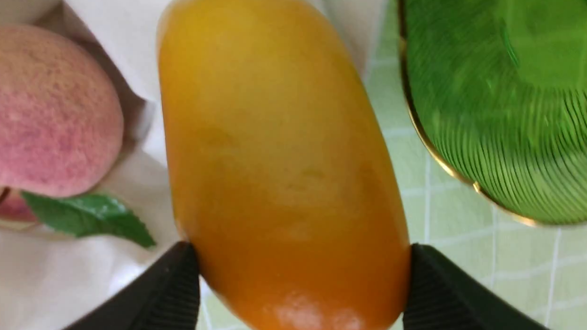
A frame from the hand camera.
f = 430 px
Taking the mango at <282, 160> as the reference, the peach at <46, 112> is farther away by 42 mm.
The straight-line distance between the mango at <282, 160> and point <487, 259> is 242 mm.
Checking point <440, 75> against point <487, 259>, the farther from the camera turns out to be point <487, 259>.
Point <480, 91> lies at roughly 240 mm from the camera.
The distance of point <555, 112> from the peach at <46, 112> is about 265 mm.
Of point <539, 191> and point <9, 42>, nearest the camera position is point <9, 42>.
